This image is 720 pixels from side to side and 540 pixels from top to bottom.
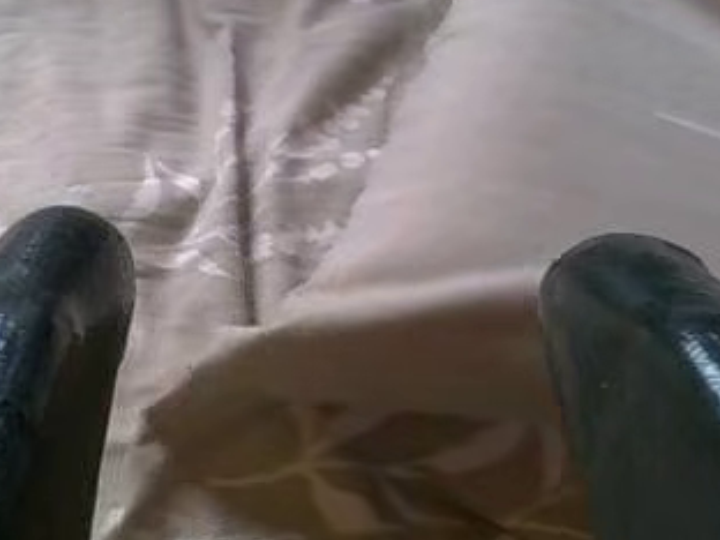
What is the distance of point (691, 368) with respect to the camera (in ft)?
0.250

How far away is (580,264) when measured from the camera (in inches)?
4.03

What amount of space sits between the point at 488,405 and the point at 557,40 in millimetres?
147

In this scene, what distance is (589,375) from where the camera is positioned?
97mm

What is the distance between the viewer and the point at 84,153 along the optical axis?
432 millimetres

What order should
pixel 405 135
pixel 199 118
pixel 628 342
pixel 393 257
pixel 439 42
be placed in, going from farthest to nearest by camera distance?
pixel 199 118 → pixel 439 42 → pixel 405 135 → pixel 393 257 → pixel 628 342

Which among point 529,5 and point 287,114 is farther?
point 287,114

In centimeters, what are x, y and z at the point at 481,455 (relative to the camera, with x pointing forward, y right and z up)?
(31.2, 3.9, -6.1)

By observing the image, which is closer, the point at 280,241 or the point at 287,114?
the point at 280,241

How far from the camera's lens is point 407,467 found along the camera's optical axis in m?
0.322

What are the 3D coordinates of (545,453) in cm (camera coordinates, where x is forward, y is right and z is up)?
(30.5, 5.8, -5.8)

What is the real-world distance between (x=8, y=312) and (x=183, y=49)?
0.439 meters

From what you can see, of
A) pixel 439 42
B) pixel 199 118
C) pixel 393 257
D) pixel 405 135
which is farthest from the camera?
pixel 199 118

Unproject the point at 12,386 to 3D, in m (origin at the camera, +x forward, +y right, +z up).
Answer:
(0.064, -0.025, -0.008)

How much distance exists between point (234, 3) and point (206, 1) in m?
0.016

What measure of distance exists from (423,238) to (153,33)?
26.6 cm

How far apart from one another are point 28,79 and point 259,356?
23.9 cm

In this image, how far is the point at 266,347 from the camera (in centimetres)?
30.8

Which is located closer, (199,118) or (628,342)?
(628,342)

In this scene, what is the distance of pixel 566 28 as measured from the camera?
366 mm

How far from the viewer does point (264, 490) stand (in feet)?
1.047

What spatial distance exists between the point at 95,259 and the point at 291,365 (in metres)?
0.225

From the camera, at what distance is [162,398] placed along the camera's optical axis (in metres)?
0.325
